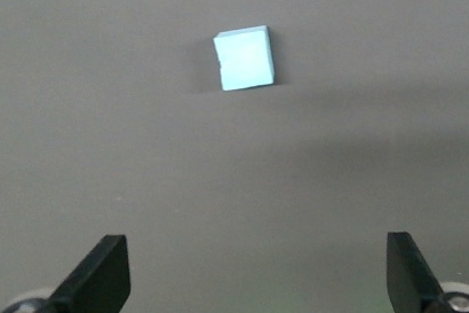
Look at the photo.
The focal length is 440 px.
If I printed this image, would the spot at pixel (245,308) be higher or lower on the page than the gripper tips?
In the image, the spot at pixel (245,308) appears lower than the gripper tips.
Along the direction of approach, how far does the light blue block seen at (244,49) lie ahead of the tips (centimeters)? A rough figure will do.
Looking down the gripper's axis, the fingertips are behind the light blue block seen at (244,49) by 35cm.
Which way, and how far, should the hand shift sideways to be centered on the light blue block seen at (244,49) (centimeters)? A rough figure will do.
The sideways correction needed to align the end effector with the light blue block seen at (244,49) is 4cm to the left.
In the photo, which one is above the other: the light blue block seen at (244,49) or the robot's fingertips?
In the photo, the light blue block seen at (244,49) is above the robot's fingertips.
